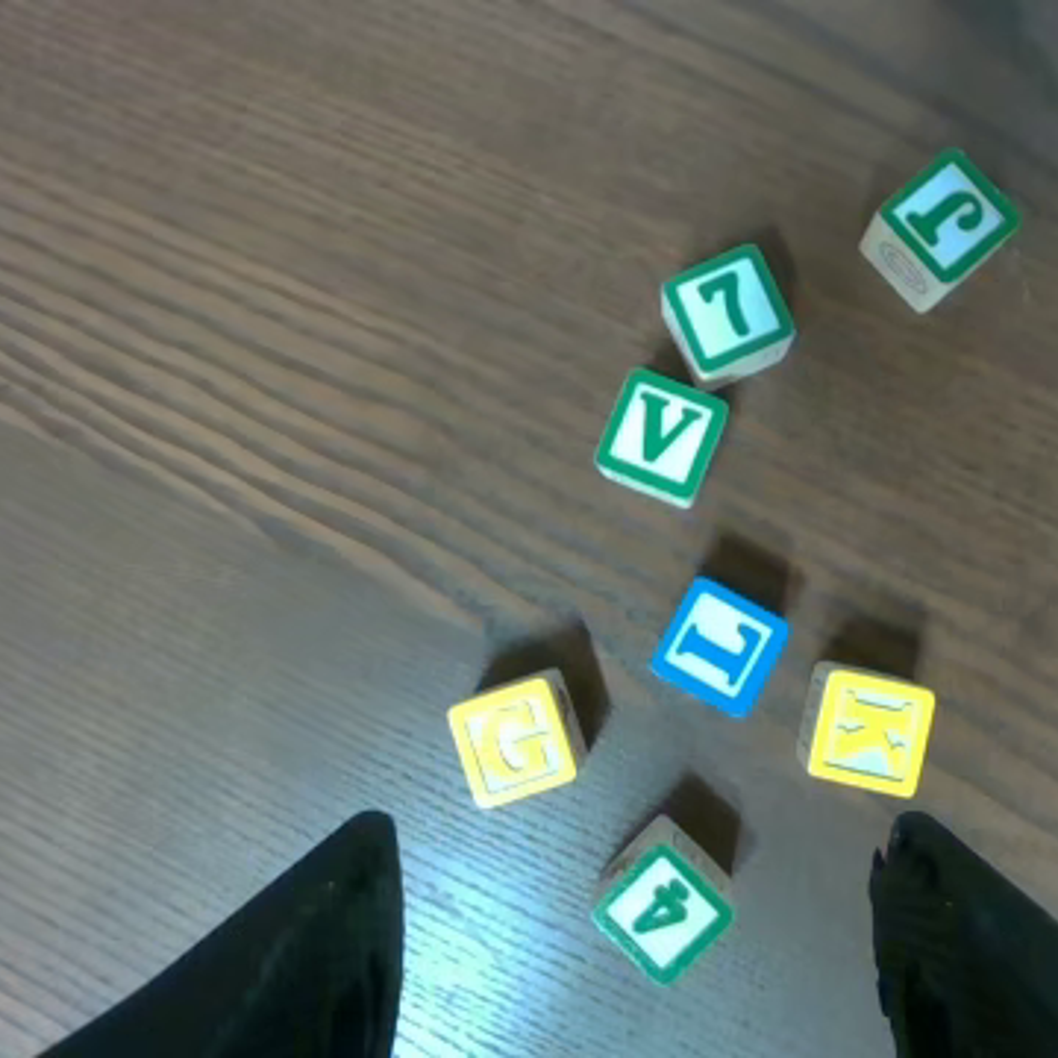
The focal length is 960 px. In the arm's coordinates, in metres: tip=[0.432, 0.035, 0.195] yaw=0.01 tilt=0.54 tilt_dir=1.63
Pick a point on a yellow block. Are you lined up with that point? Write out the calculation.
Yellow block: at (515, 745)
Going straight down, the gripper lands at: (645, 691)
Offset right in the picture ≈ -0.036 m
Offset up in the picture ≈ -0.013 m
Picture right, in the arm's axes = (cos(yaw), sin(yaw)) = (cos(0.01), sin(0.01)) = (1.000, 0.010)
Picture up, in the arm's axes = (-sin(yaw), cos(yaw)) = (-0.010, 1.000)
Move = offset right × picture right + offset up × picture up = -0.036 × (1.000, 0.010) + (-0.013) × (-0.010, 1.000) = (-0.036, -0.013) m
New position = tip + move = (0.432, 0.035) + (-0.036, -0.013) = (0.396, 0.022) m
Length of the move = √((-0.036)² + (-0.013)²) = 0.038 m
Lined up (within 0.02 m)? 0.038 ≥ 0.02, so no
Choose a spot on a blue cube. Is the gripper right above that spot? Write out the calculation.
Blue cube: at (724, 642)
Going straight down, the gripper lands at: (645, 691)
Offset right in the picture ≈ 0.022 m
Offset up in the picture ≈ 0.017 m
Picture right, in the arm's axes = (cos(yaw), sin(yaw)) = (cos(0.01), sin(0.01)) = (1.000, 0.010)
Picture up, in the arm's axes = (-sin(yaw), cos(yaw)) = (-0.010, 1.000)
Move = offset right × picture right + offset up × picture up = 0.022 × (1.000, 0.010) + 0.017 × (-0.010, 1.000) = (0.022, 0.017) m
New position = tip + move = (0.432, 0.035) + (0.022, 0.017) = (0.454, 0.052) m
Length of the move = √(0.022² + 0.017²) = 0.028 m
Lined up (within 0.02 m)? 0.028 ≥ 0.02, so no
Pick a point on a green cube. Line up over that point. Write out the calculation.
Green cube: at (665, 427)
Going straight down, the gripper lands at: (645, 691)
Offset right in the picture ≈ 0.006 m
Offset up in the picture ≈ 0.076 m
Picture right, in the arm's axes = (cos(yaw), sin(yaw)) = (cos(0.01), sin(0.01)) = (1.000, 0.010)
Picture up, in the arm's axes = (-sin(yaw), cos(yaw)) = (-0.010, 1.000)
Move = offset right × picture right + offset up × picture up = 0.006 × (1.000, 0.010) + 0.076 × (-0.010, 1.000) = (0.005, 0.076) m
New position = tip + move = (0.432, 0.035) + (0.005, 0.076) = (0.437, 0.111) m
Length of the move = √(0.005² + 0.076²) = 0.076 m
Lined up to begin with (within 0.02 m)? 0.076 ≥ 0.02, so no
